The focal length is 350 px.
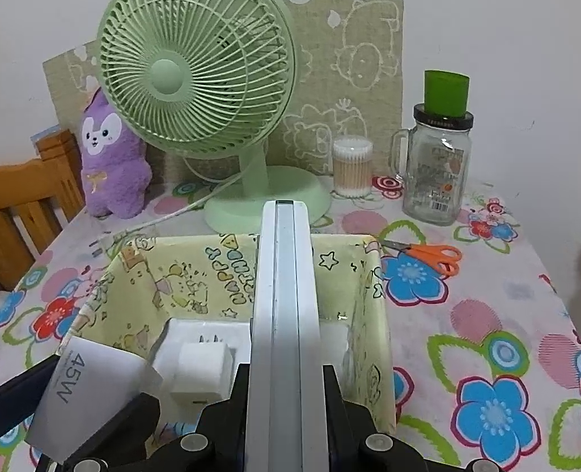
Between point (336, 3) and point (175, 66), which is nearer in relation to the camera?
point (175, 66)

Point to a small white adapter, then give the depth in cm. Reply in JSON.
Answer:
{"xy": [202, 369], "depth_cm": 23.5}

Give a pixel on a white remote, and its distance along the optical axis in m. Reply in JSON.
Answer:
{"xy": [285, 330], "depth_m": 0.099}

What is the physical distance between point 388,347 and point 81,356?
14.6cm

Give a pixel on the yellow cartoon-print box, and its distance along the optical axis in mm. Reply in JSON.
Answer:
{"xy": [372, 262], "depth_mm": 219}

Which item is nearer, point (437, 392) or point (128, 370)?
point (128, 370)

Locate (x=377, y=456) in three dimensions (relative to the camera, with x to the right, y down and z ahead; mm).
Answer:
(20, 49, 65)

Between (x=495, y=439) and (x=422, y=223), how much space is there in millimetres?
281

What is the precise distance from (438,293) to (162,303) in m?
0.262

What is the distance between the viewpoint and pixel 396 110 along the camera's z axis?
48.4 cm

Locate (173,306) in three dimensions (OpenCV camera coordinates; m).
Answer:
(-0.104, 0.060, 0.293)

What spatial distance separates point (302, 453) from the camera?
68 mm

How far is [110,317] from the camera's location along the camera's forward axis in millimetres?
224

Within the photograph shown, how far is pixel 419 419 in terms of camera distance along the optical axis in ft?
0.711

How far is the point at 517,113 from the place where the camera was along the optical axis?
1.462ft

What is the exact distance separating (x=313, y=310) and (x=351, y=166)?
380mm

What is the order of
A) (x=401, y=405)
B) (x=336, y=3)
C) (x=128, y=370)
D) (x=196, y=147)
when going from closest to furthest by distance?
(x=128, y=370) < (x=401, y=405) < (x=196, y=147) < (x=336, y=3)

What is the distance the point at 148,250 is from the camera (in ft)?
0.862

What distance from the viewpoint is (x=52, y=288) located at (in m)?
0.381

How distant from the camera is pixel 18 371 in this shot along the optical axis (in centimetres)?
27.1
